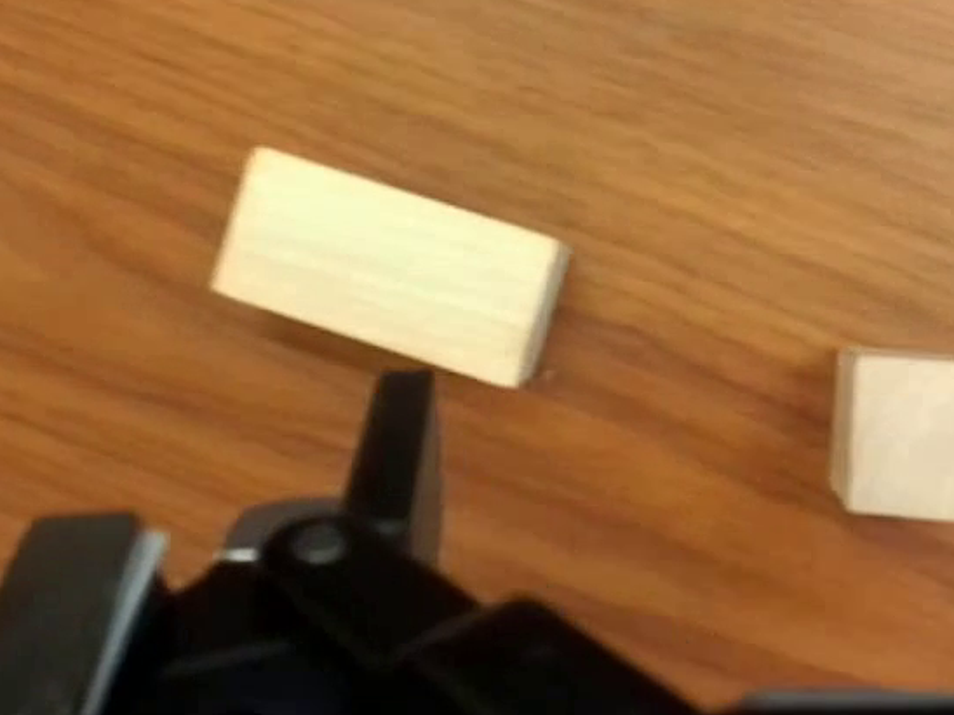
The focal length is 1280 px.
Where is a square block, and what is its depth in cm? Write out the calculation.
Location: (927, 421)
Endpoints: (919, 517), (933, 356)
Size in the image = sqrt((933 - 919)**2 + (517 - 356)**2) = 162 px
Physical size ~ 2.9 cm
Depth = focal length * physical size / size in the image = 1280 * 2.9 / 162 = 22.9 cm
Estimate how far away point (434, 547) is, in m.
0.149
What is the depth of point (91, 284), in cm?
27.6
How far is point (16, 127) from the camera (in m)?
0.279
